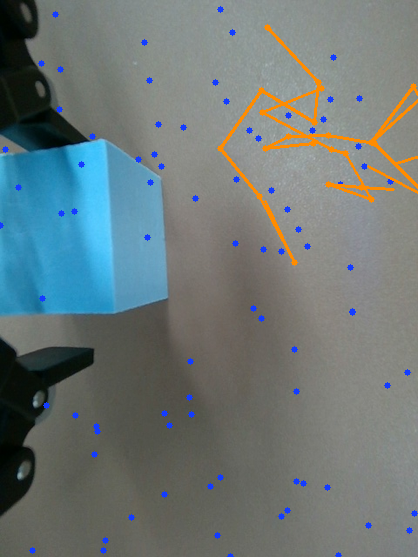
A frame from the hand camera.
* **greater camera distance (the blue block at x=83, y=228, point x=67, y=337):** Point x=67, y=337
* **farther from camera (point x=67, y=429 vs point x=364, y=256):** Point x=67, y=429
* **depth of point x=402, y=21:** 14.7 centimeters
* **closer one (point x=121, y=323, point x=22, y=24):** Point x=22, y=24
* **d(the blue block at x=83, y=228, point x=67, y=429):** 13.0 centimeters
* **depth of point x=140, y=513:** 18.4 centimeters
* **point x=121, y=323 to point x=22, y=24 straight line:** 12.8 centimeters
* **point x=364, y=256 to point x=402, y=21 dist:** 10.4 centimeters
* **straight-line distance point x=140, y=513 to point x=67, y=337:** 10.5 centimeters
